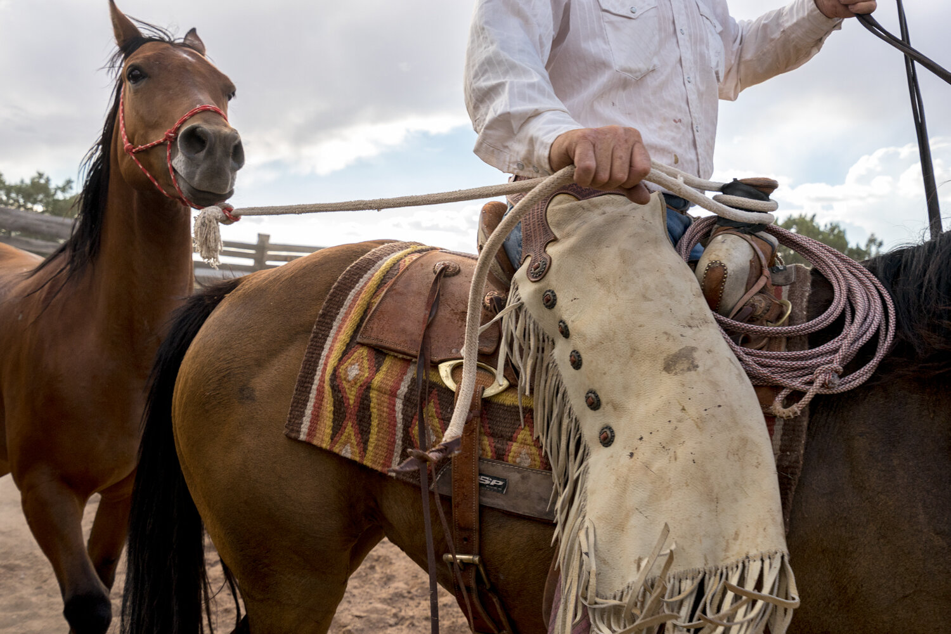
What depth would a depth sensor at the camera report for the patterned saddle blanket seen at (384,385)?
42.2 inches
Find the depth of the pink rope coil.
34.5 inches
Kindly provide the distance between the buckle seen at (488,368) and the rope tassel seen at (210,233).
28.2 inches
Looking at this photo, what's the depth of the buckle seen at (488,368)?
40.7 inches
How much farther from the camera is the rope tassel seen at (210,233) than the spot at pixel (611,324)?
22.7 inches
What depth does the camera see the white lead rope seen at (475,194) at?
37.3 inches
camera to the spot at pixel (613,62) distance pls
40.7 inches
